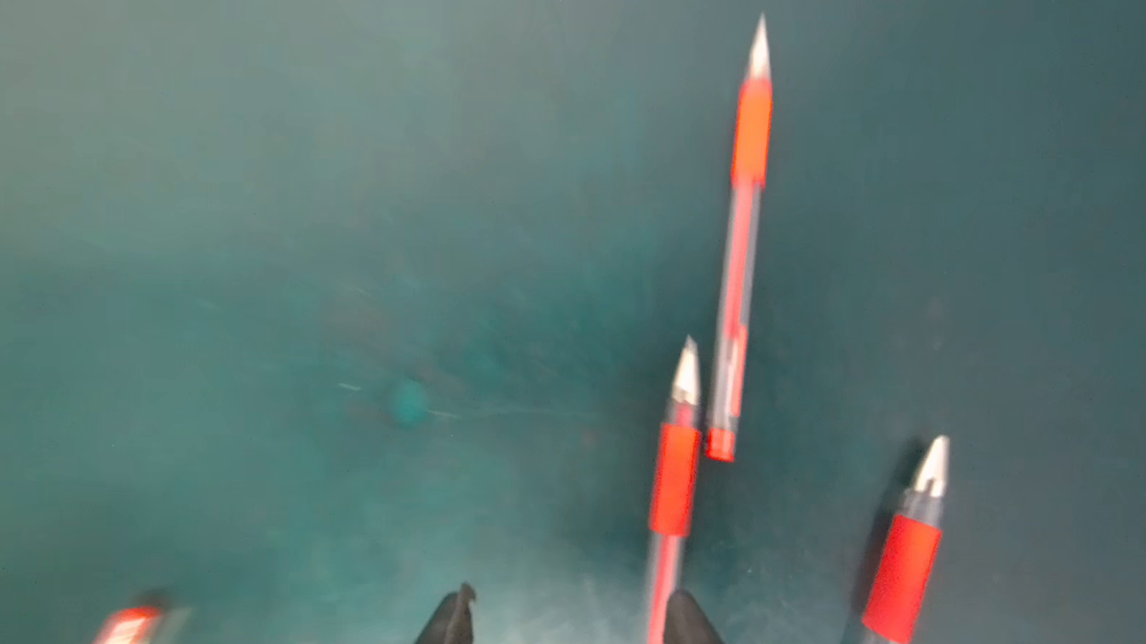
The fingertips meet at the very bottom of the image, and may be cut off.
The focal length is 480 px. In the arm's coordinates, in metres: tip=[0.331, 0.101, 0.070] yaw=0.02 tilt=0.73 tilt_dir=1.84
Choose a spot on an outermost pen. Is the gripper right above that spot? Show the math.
Outermost pen: pixel (912, 537)
Spot straight below the gripper: (602, 567)
Offset right in the picture ≈ 0.086 m
Offset up in the picture ≈ 0.011 m
Picture right, in the arm's axes = (cos(yaw), sin(yaw)) = (cos(0.02), sin(0.02)) = (1.000, 0.020)
Picture up, in the arm's axes = (-sin(yaw), cos(yaw)) = (-0.020, 1.000)
Move = offset right · picture right + offset up · picture up = 0.086 · (1.000, 0.020) + 0.011 · (-0.020, 1.000) = (0.086, 0.013) m
Target = tip + move = (0.331, 0.101) + (0.086, 0.013) = (0.417, 0.114) m
Length of the move = √(0.086² + 0.013²) = 0.087 m
Lined up (within 0.02 m)? 0.087 ≥ 0.02, so no
